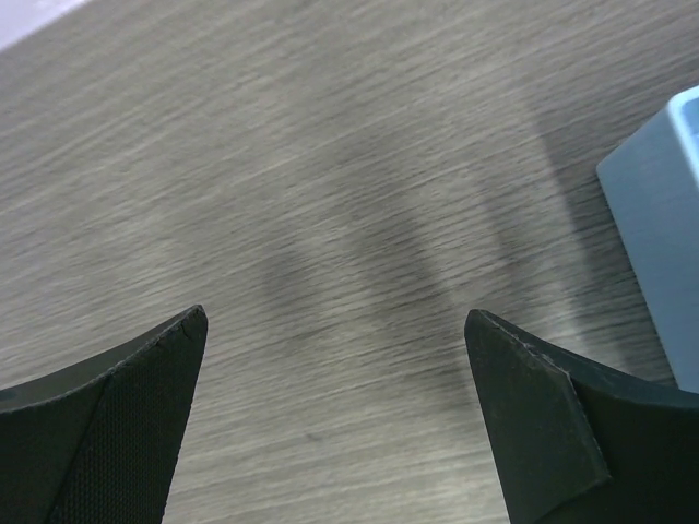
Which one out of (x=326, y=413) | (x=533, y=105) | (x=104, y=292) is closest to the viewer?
(x=533, y=105)

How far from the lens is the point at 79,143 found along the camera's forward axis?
0.210 m

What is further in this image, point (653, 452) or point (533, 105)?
point (533, 105)

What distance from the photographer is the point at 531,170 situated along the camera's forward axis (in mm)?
160

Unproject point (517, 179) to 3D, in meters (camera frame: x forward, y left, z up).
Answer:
(0.161, -0.063, 0.032)

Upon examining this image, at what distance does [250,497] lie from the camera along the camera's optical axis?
18.9 cm

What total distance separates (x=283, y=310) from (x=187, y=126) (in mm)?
96

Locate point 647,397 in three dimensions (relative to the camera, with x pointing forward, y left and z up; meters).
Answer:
(0.073, -0.051, -0.023)

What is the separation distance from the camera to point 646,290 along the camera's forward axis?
143mm

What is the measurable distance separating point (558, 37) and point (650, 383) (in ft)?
0.430

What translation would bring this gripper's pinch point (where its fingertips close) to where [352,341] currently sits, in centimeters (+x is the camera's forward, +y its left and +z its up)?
(2.8, -0.4, -1.3)

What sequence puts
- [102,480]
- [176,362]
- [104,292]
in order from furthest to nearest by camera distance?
[104,292] > [176,362] > [102,480]

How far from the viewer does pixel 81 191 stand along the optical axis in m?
0.210

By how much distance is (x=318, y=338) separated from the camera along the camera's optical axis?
18.1cm

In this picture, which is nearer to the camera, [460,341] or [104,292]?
[460,341]

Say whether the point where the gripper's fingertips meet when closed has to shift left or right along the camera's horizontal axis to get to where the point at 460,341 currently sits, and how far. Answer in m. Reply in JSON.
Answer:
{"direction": "right", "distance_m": 0.046}

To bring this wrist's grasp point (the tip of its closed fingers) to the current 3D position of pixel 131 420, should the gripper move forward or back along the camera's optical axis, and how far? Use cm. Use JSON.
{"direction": "back", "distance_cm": 5.3}

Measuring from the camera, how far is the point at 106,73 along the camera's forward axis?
20.6cm

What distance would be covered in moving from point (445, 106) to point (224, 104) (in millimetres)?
97

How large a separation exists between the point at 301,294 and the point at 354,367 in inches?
1.48

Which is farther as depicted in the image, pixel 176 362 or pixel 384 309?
pixel 384 309

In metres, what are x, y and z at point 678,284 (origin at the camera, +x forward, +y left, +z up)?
(0.115, -0.089, -0.005)

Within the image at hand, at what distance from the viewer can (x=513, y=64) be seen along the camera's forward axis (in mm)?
161

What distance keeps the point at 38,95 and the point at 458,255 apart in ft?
0.732

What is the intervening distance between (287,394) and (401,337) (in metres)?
0.056

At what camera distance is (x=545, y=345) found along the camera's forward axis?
108mm

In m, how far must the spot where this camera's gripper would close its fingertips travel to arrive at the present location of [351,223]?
0.045
